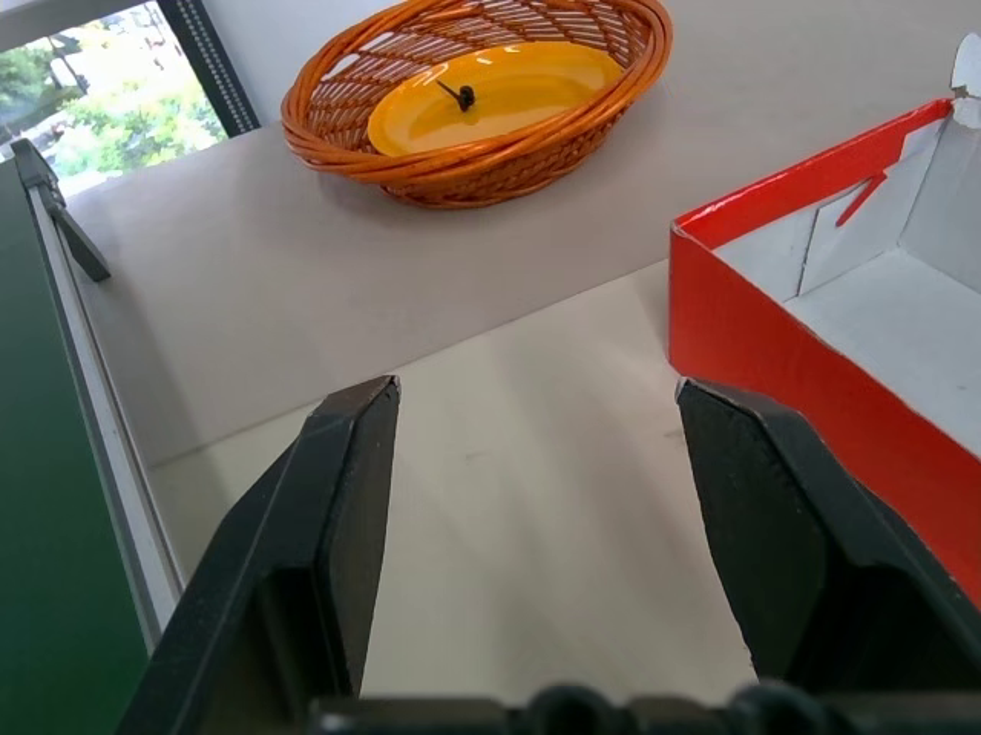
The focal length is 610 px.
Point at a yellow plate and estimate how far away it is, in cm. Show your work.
Pixel: (526, 83)
Endpoints: (369, 125), (613, 60)
Apparent size = sqrt((613 - 369)**2 + (125 - 60)**2) = 253 px
Actual size ~ 18.2 cm
Depth = focal length * actual size / apparent size = 610 * 18.2 / 253 = 43.9 cm
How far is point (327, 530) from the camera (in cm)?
6.3
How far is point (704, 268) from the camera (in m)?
0.231
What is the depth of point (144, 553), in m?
0.177
